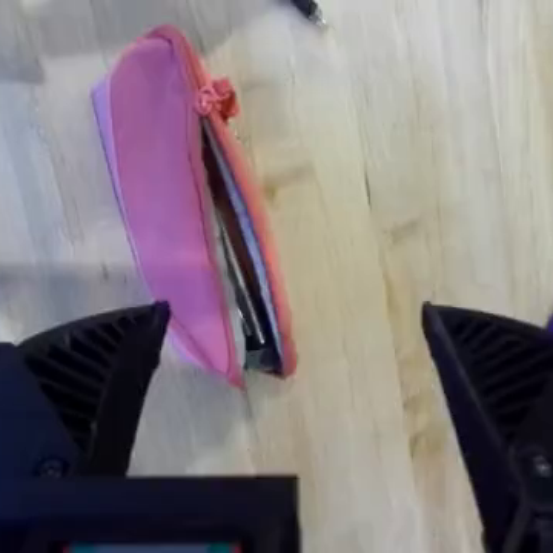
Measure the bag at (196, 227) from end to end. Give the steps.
True size ≈ 21.5 cm
Opposite edges: (146, 35), (238, 384)
Size in the image = √((238 − 146)² + (384 − 35)²) = 361 px
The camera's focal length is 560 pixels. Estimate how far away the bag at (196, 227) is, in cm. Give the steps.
Distance = focal length × true size / size in the image = 560 × 21.5 / 361 = 33.4 cm
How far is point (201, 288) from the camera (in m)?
0.318
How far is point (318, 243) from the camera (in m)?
0.439
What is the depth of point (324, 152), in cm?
43.5
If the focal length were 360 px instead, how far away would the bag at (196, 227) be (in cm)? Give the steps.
Distance = focal length × true size / size in the image = 360 × 21.5 / 361 = 21.4 cm
